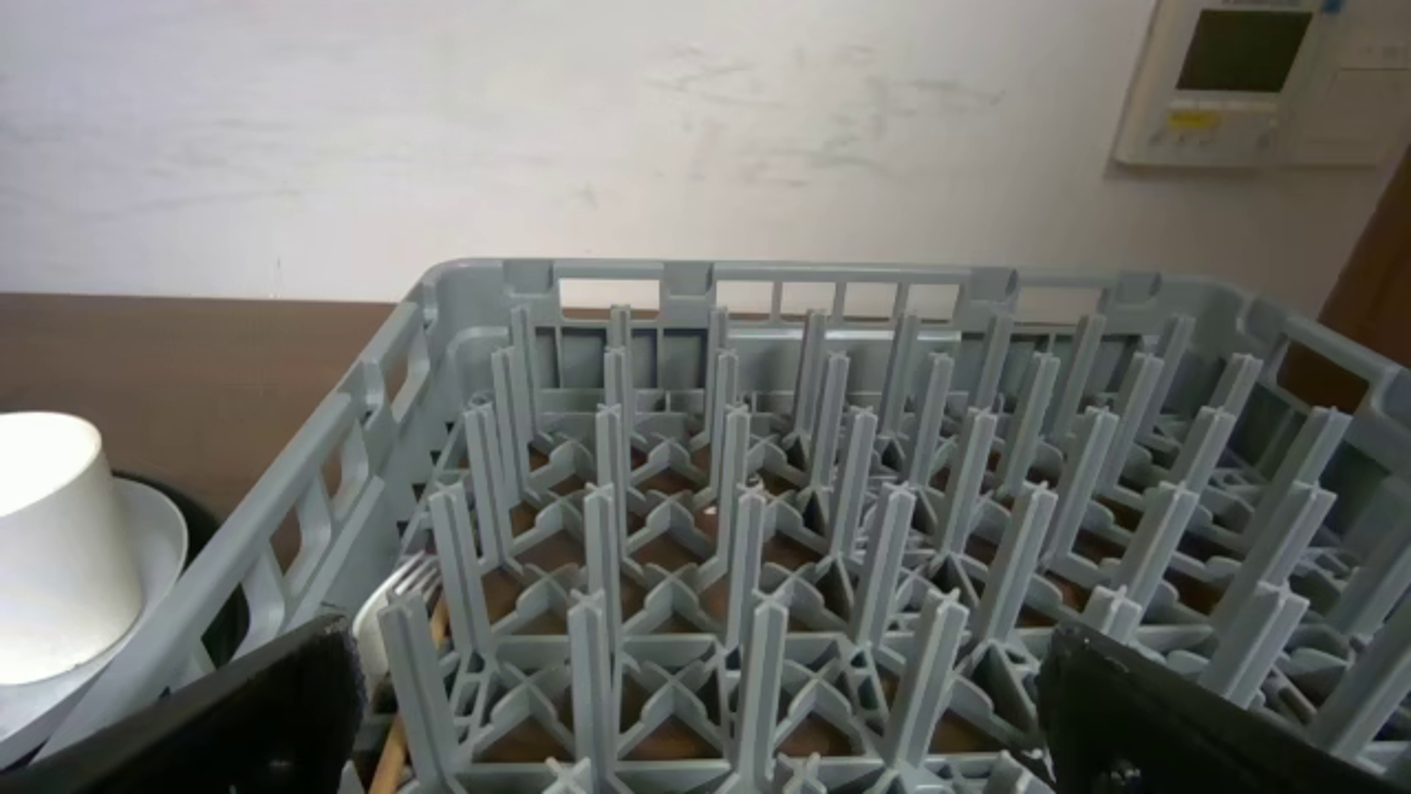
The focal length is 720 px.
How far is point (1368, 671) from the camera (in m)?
0.254
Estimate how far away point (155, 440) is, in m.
0.437
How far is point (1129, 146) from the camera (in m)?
0.572
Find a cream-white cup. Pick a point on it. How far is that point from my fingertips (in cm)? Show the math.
Where the fingertips would meet: pixel (697, 657), depth ≈ 9.5 cm
Cream-white cup: pixel (71, 583), depth ≈ 24.9 cm
Ahead = object depth - fingertip depth = 24.9 - 9.5 = 15.4 cm
Right of the fingertips ≈ -22.0 cm
Down from the fingertips ≈ 3.2 cm
Straight-line distance = sqrt(ahead^2 + right^2 + down^2) = sqrt(15.4^2 + (-22.0)^2 + 3.2^2) = 27.0 cm
